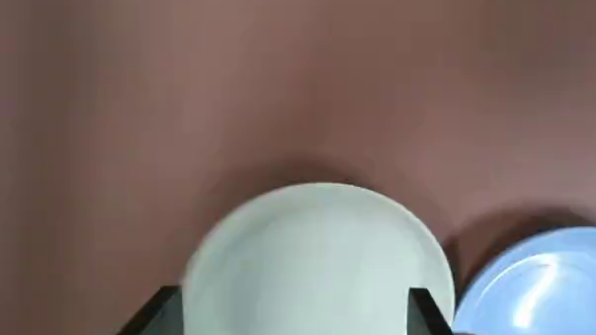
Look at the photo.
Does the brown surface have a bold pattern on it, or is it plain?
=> Plain, with soft shadows
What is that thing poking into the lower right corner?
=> It looks like part of a round, shiny blue dish, such as a plate or bowl.
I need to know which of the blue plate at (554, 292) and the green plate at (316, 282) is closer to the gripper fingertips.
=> green plate
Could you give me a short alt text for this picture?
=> Two round dishes on a brown surface, seen from above
